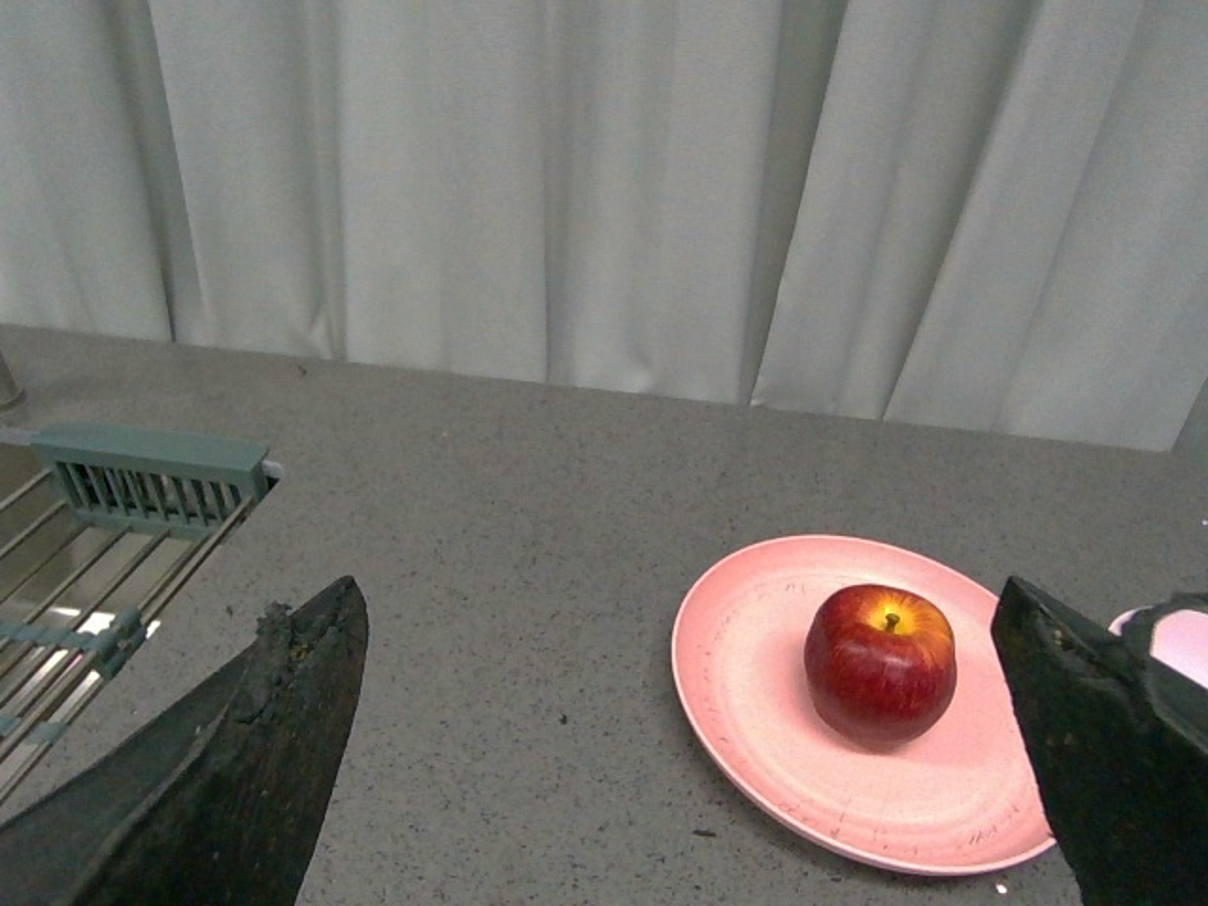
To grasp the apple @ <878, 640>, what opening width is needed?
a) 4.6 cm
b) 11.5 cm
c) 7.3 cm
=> c)
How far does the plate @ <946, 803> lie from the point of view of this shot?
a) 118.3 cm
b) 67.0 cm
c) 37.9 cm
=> c)
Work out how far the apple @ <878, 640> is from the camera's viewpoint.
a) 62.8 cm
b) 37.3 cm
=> b)
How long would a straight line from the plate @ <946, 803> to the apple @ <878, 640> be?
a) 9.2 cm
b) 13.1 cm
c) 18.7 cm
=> a)
